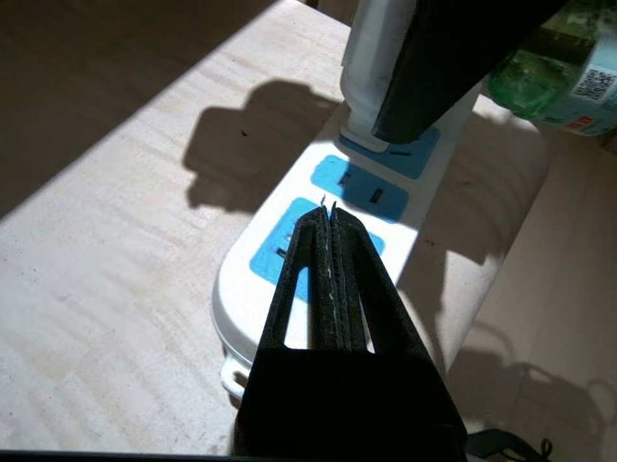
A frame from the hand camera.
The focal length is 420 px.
the power strip at 240,301 further than 9 cm from cam
Options: No | Yes
Yes
camera to pixel 534,333 distance pls
Options: 95.1 cm | 162.0 cm
95.1 cm
Which one is deeper in the image, pixel 551,294 or pixel 59,129?
Options: pixel 551,294 | pixel 59,129
pixel 551,294
Not the pixel distance, the real one: how far is the power strip at 240,301 from pixel 387,190?
Options: 42.8 cm | 6.8 cm | 23.2 cm | 12.5 cm
6.8 cm
From the camera, how far is pixel 180,384?
Options: 73.3 cm | 18.3 cm | 29.0 cm | 46.1 cm
18.3 cm
How much extra distance from the camera does pixel 551,337 have compared with pixel 105,25?
Options: 118.0 cm | 67.6 cm
67.6 cm
Estimate the camera's range to pixel 387,190.
Options: 15.6 cm | 25.0 cm | 40.0 cm | 9.8 cm
15.6 cm
